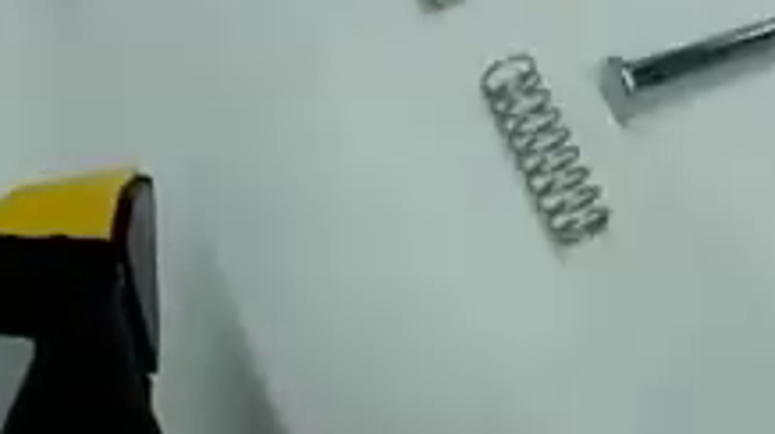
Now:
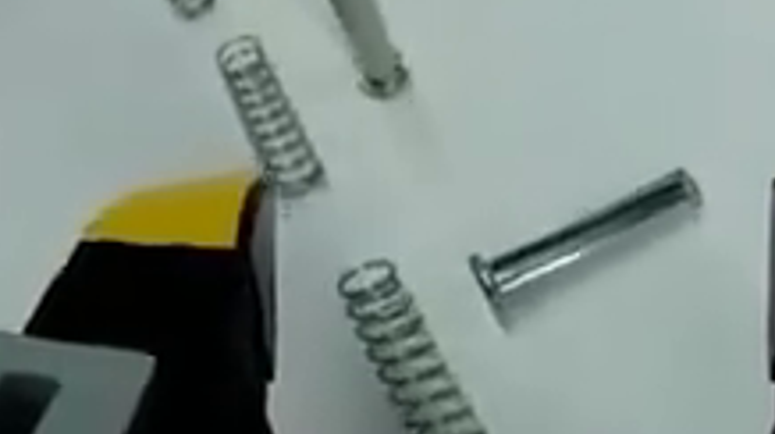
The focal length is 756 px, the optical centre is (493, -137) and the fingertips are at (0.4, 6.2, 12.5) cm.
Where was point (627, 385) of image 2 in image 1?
[737, 187]
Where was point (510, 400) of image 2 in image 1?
[630, 190]
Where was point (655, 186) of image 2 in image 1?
[765, 28]
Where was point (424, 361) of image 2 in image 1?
[559, 149]
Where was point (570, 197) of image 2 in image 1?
[688, 25]
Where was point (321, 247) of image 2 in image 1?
[464, 48]
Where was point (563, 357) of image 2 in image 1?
[681, 158]
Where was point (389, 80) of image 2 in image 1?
out of view
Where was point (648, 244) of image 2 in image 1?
[757, 72]
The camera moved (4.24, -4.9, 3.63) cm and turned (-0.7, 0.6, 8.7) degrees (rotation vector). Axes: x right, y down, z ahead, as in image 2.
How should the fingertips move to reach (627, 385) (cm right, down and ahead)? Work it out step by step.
Same point in image 1: (737, 187)
Lens distortion: too large to triangulate
Depth by eye ≈ 14.2 cm
Right of the camera ≈ 3.1 cm
Down from the camera ≈ 12.1 cm
From the fingertips = (right, down, depth) - fingertips = (3.1, 12.1, 14.2) - (0.4, 6.2, 12.5) = (2.7, 5.9, 1.7) cm
Would closing now pinch that exact spot? no
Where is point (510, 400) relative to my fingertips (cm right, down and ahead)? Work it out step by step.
Same point in image 1: (630, 190)
Lens distortion: too large to triangulate
Depth by eye ≈ 14.2 cm
Right of the camera ≈ 0.4 cm
Down from the camera ≈ 12.4 cm
From the fingertips = (right, down, depth) - fingertips = (0.4, 12.4, 14.2) - (0.4, 6.2, 12.5) = (0.0, 6.2, 1.7) cm
Would closing now pinch that exact spot? no
